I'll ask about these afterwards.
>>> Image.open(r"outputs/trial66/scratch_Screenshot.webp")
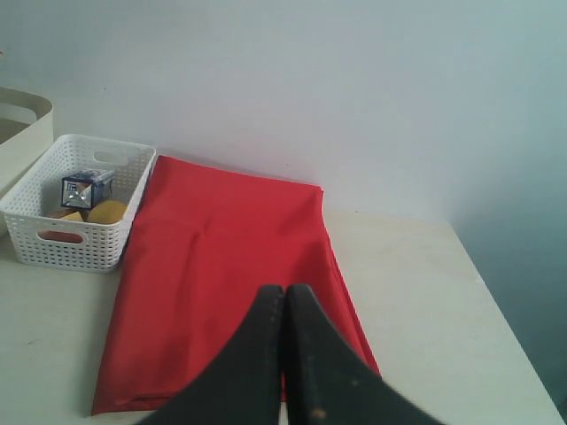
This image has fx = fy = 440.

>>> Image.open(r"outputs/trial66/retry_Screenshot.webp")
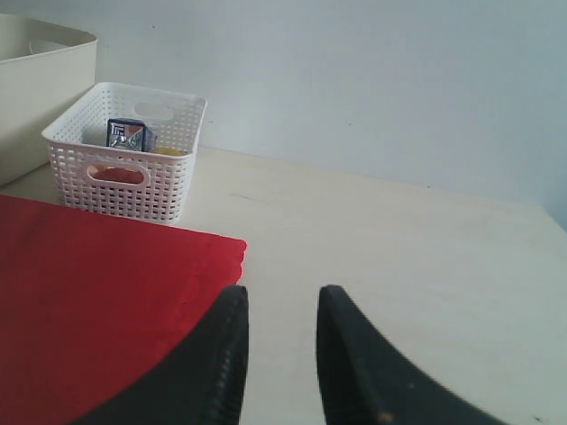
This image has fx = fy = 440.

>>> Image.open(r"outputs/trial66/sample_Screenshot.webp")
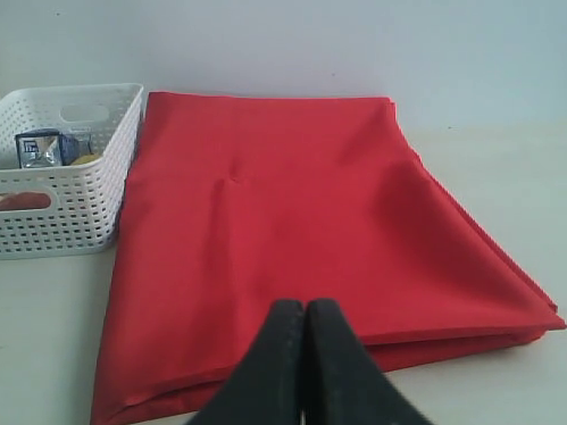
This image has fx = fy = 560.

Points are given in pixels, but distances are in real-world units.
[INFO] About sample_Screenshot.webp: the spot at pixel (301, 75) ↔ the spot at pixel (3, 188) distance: 349 mm
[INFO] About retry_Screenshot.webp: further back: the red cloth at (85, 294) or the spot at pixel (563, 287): The spot at pixel (563, 287)
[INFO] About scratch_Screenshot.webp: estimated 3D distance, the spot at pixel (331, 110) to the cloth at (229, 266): 291 mm
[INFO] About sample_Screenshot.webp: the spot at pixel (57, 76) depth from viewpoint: 651 mm
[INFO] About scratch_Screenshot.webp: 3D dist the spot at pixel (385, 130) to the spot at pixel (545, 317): 621 mm
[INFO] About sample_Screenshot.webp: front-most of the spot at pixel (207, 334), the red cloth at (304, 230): The spot at pixel (207, 334)
